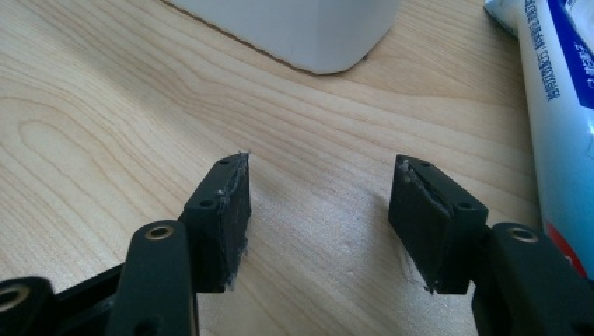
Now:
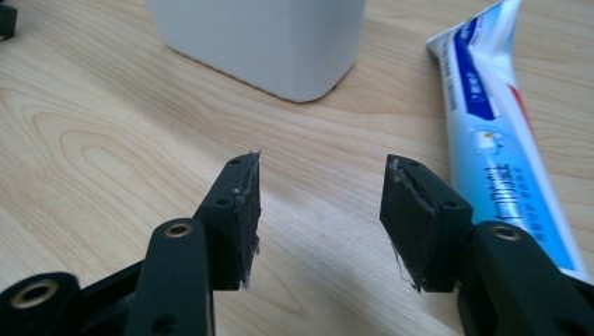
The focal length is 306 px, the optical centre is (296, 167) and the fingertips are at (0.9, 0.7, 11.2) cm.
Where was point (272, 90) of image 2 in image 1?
[283, 56]
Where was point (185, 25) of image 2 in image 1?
out of view
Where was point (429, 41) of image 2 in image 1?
[488, 1]
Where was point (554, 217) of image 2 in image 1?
out of view
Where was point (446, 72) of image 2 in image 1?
[534, 41]
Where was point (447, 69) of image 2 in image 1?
[537, 37]
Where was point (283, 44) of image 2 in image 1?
out of view
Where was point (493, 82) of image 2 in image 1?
out of view
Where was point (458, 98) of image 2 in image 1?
[563, 82]
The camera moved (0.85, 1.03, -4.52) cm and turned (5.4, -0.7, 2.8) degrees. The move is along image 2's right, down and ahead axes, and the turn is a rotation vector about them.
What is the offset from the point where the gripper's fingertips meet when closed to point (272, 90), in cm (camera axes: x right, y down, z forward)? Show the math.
Same point in image 1: (283, 56)
Lens distortion: small
Without the rotation = (283, 56) rotated by (-5.4, 0.7, -2.8) degrees = (283, 88)
Parallax in x = 283 - 272 = 11 px
Pixels from centre = 283 - 296 = -13 px
Depth = (focal length · move right - pixels from centre · move ahead) / parallax = (306 · 0.85 - (-13) · (-4.52)) / 11 = (260.1 - 58.76) / 11 = 201.34 / 11 = 18.3 cm
Right of the camera = (x - centre x) · depth / focal length = (272 - 296) · 18.3 / 306 = -1.4 cm
Down from the camera = (y - centre y) · depth / focal length = (90 - 167) · 18.3 / 306 = -4.6 cm
From the fingertips = (right, down, depth) - fingertips = (-1.4, -4.6, 18.3) - (0.9, 0.7, 11.2) = (-2.3, -5.3, 7.1) cm
Between the fingers? no
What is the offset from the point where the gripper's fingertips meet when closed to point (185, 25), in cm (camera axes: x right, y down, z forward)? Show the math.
Same point in image 1: out of view, so can't triangulate
Depth ≈ 19.1 cm
Right of the camera ≈ -7.0 cm
Down from the camera ≈ -9.0 cm
From the fingertips = (right, down, depth) - fingertips = (-7.0, -9.0, 19.1) - (0.9, 0.7, 11.2) = (-7.9, -9.7, 7.9) cm
Between the fingers? no
